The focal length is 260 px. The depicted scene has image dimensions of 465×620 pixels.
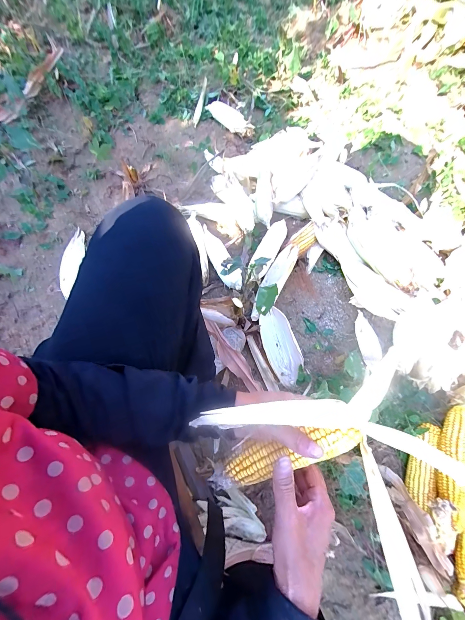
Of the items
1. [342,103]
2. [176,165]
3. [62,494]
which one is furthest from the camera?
[342,103]

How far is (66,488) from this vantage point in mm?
175

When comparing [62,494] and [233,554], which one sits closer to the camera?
[62,494]

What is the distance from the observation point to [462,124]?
0.931m

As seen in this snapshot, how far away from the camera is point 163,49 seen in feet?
3.736

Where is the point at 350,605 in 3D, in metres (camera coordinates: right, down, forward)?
(0.222, 0.555, 0.485)

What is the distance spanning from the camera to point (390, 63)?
3.530ft

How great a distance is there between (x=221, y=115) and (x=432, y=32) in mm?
1046

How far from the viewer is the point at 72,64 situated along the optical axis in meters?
1.115

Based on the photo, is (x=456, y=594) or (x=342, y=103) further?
(x=342, y=103)

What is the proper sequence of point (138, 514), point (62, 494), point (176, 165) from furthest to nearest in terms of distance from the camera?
1. point (176, 165)
2. point (138, 514)
3. point (62, 494)

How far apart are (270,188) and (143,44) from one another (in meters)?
1.083

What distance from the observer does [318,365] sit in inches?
25.43

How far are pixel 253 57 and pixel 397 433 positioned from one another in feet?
4.811

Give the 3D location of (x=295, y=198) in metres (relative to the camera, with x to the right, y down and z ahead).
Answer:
(0.184, -0.326, 0.752)

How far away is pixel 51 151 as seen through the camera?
0.936m

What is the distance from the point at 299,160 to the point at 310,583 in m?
0.828

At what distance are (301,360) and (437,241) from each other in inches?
22.10

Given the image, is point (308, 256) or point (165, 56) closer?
point (308, 256)

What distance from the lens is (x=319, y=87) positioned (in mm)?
1078

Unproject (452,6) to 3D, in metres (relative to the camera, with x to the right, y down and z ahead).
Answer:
(0.932, -1.283, 1.091)

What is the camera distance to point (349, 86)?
3.527ft

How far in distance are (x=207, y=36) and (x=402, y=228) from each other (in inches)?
49.23
